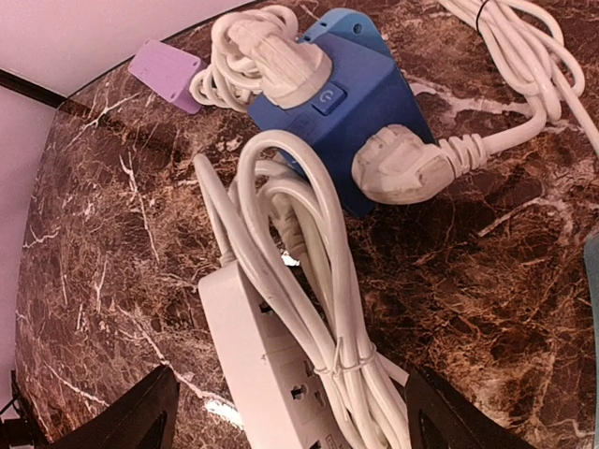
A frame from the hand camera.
(1) Thinking about the white plug @ 398,168, would the purple power strip @ 165,67 need to go farther away from the camera or closer to the camera to end up in the same spot?
Solution: closer
(2) Moving the white plug @ 398,168 toward the socket @ 277,392: is that a move to the left or to the right in this view?
Solution: left
(3) Taking the purple power strip @ 165,67 as the reference point, is the socket @ 277,392 to the right or to the left in the picture?
Solution: right
(4) If a person carried the socket @ 277,392 to the purple power strip @ 165,67, would they be moving it farther from the camera or closer to the camera?
Solution: farther
